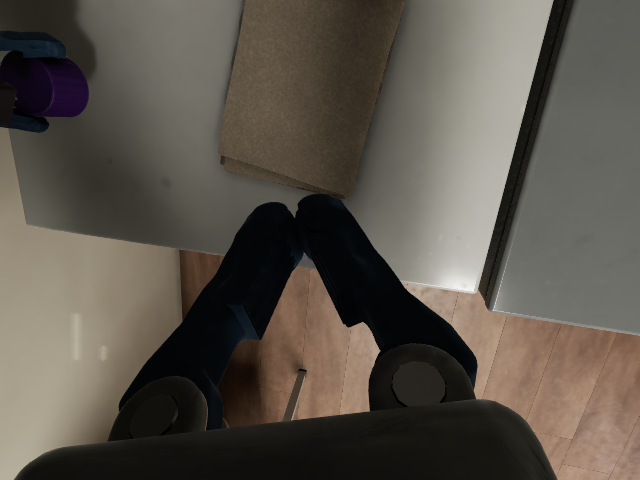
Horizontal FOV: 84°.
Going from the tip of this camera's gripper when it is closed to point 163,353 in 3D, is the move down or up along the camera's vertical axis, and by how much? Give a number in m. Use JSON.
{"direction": "down", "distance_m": 0.032}

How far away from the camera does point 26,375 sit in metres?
0.840

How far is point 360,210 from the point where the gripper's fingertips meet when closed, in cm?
28.7

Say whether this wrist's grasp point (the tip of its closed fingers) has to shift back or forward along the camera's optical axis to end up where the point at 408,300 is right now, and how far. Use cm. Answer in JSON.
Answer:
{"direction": "back", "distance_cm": 4.3}

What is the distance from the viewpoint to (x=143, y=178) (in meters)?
0.436

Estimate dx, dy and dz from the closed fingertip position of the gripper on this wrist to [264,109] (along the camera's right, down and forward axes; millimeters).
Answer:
(-50, -128, 243)

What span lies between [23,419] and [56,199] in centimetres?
71.2

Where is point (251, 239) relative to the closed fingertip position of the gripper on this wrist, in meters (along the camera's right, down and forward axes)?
(-0.014, 0.006, -0.017)

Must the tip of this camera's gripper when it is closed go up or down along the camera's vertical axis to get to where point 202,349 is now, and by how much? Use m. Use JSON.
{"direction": "down", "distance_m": 0.031}

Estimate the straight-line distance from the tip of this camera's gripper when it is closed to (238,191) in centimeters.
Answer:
31.5

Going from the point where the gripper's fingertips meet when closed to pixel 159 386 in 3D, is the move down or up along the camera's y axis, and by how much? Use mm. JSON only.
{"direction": "down", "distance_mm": 36}

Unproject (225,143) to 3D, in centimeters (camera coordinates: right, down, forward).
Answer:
(-10.1, -10.4, 38.2)

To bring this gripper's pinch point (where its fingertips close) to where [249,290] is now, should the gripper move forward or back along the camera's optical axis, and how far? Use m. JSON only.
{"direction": "back", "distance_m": 0.031}

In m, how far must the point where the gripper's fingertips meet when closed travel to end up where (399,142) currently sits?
0.283

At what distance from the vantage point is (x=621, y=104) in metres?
0.330

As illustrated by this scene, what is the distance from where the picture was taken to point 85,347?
1013mm

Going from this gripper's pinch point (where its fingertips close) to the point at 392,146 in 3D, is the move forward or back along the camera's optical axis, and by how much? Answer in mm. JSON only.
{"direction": "forward", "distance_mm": 253}

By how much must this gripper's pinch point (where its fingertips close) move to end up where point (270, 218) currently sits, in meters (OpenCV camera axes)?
(-0.008, -0.001, -0.015)

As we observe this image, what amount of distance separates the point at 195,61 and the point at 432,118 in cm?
25.8

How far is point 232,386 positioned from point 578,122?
1.638m
